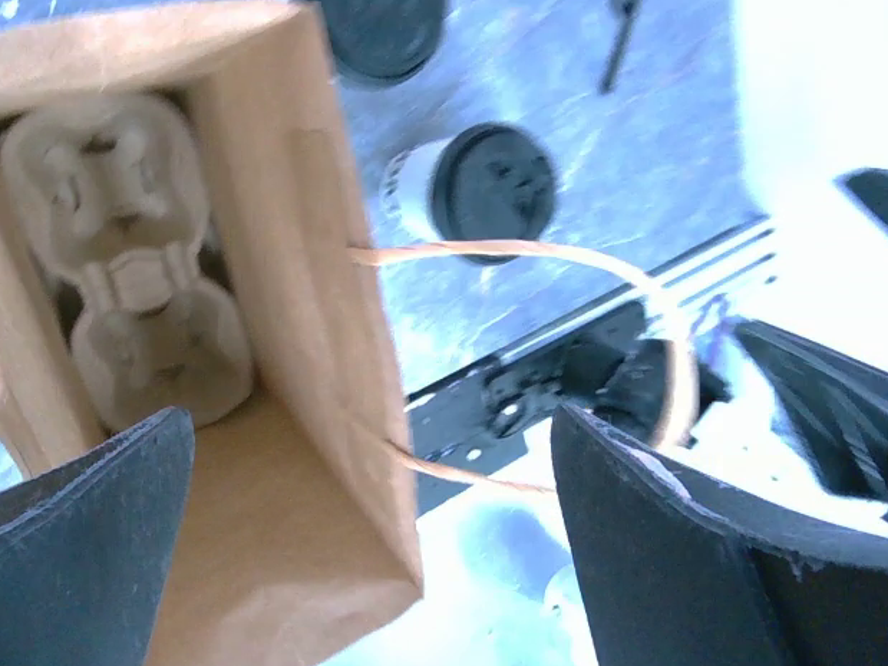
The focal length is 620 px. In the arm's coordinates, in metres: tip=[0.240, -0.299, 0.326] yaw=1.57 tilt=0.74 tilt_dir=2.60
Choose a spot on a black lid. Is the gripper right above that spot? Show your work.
Black lid: pixel (495, 183)
Going straight down, the gripper lands at: (186, 268)
Gap right in the picture ≈ 0.179 m
Gap up in the picture ≈ 0.051 m
Picture right, in the arm's axes = (cos(yaw), sin(yaw)) = (cos(1.57), sin(1.57)) = (0.001, 1.000)
Picture up, in the arm's axes = (-sin(yaw), cos(yaw)) = (-1.000, 0.001)
Move = gap right × picture right + gap up × picture up = 0.179 × (0.001, 1.000) + 0.051 × (-1.000, 0.001) = (-0.051, 0.179) m
Target = tip + move = (0.240, -0.299) + (-0.051, 0.179) = (0.189, -0.120) m
Distance to move = √((-0.051)² + 0.179²) = 0.186 m
Lined up (within 0.02 m)? 0.186 ≥ 0.02, so no
